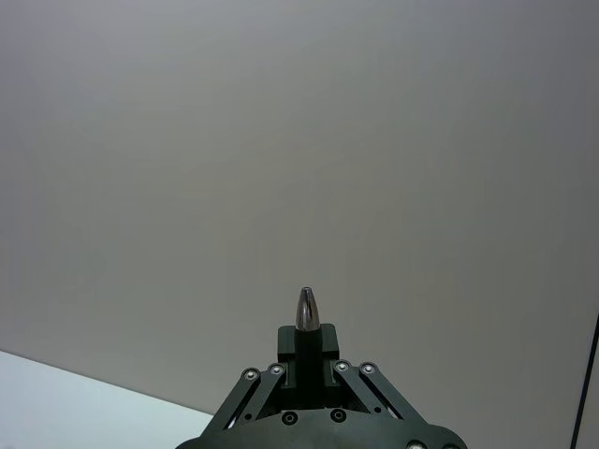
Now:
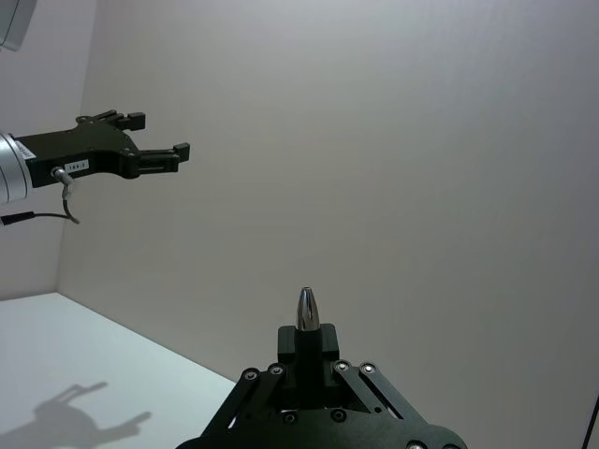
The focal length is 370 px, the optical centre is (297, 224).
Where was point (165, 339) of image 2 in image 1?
[92, 369]
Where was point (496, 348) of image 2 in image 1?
[462, 324]
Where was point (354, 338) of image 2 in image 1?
hidden
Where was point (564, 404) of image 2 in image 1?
[548, 375]
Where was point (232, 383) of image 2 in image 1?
[175, 407]
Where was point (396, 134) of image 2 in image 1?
[298, 75]
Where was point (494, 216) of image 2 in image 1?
[437, 162]
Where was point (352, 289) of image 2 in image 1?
[284, 280]
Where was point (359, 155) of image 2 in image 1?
[259, 112]
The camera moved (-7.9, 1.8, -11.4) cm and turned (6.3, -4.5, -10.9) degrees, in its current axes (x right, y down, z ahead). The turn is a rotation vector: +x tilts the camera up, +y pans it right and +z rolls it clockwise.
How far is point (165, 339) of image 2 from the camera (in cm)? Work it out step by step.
Match in image 1: (92, 369)
Lens distortion: small
Without the rotation = (92, 369) rotated by (-6.3, 4.5, 10.9) degrees = (93, 371)
Shift in x = 93 - 165 = -72 px
Pixels from centre = 93 - 297 = -204 px
Depth = (focal length * move right - pixels from centre * move ahead) / shift = (370 * (-7.9) - (-204) * (-11.4)) / (-72) = (-2923 - 2325.6) / (-72) = -5248.6 / (-72) = 72.9 cm
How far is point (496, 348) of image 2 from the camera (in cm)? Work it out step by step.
Match in image 1: (462, 324)
Lens distortion: small
Without the rotation = (462, 324) rotated by (-6.3, 4.5, 10.9) degrees = (478, 409)
Shift in y = 409 - 348 = 61 px
Pixels from centre = 409 - 224 = 185 px
Depth = (focal length * move down - pixels from centre * move ahead) / shift = (370 * 1.8 - 185 * (-11.4)) / 61 = (666 - (-2109)) / 61 = 2775 / 61 = 45.5 cm
